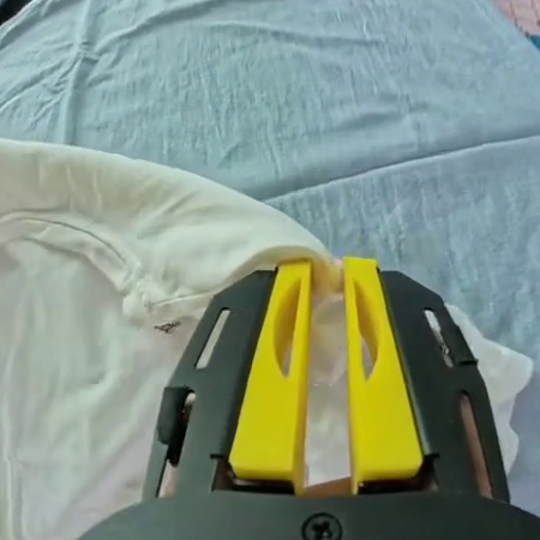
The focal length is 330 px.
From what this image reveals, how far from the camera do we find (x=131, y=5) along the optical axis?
42.1cm

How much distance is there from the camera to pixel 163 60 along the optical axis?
14.46 inches

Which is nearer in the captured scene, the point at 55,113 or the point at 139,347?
the point at 139,347

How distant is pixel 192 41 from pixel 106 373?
389 millimetres

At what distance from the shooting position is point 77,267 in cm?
29.5

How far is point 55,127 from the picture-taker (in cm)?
37.1

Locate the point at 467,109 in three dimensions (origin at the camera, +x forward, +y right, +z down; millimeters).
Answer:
(287, 200, -171)

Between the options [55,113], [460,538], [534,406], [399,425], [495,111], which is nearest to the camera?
[460,538]

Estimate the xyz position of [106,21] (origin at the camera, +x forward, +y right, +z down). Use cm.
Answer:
(42.1, -27.6, -38.9)

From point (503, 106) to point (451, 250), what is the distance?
0.193m

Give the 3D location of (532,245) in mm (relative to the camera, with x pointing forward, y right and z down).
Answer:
(244, 237, -24)

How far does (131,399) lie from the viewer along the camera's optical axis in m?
0.256

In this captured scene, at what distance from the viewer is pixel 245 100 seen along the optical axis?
1.078 ft

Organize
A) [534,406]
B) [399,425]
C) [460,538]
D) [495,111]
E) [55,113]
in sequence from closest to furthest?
[460,538]
[399,425]
[534,406]
[495,111]
[55,113]

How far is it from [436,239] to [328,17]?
31.2 centimetres

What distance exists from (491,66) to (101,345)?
510 millimetres

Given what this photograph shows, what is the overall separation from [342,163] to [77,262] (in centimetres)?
26.4

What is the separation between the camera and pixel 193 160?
0.318 meters

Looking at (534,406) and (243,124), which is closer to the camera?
(534,406)

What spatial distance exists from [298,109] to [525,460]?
38.8 cm

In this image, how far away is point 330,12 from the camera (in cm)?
35.0

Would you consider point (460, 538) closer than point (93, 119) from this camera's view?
Yes

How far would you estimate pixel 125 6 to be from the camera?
1.389 feet
